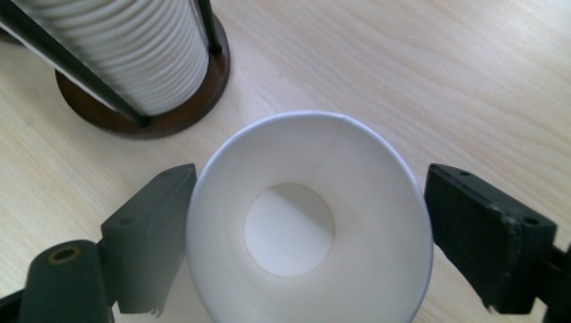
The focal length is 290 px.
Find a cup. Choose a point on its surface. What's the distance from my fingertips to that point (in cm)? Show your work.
Where the fingertips would meet: at (308, 178), depth: about 11.2 cm
Cup: at (310, 232), depth: about 17.1 cm
Ahead = object depth - fingertip depth = 17.1 - 11.2 = 5.9 cm
Right of the fingertips: about 0.6 cm
Down from the fingertips: about 3.5 cm
Distance = sqrt(ahead^2 + right^2 + down^2) = sqrt(5.9^2 + 0.6^2 + 3.5^2) = 6.9 cm
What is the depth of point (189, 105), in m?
0.178
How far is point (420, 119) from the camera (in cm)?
19.8
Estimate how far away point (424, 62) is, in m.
0.207
